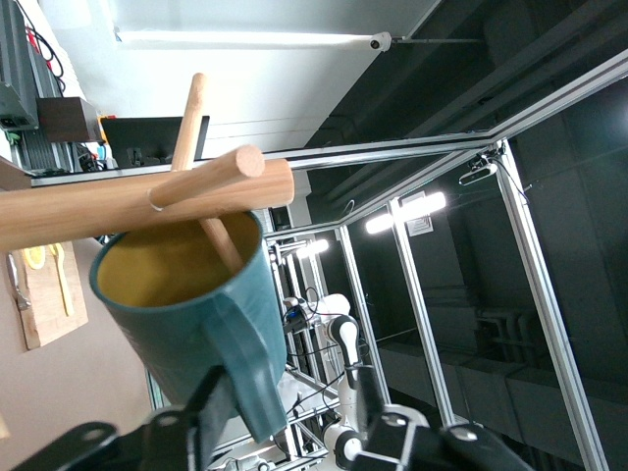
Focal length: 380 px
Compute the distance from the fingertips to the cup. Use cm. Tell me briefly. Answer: The fingertips are 5.5 cm from the cup.
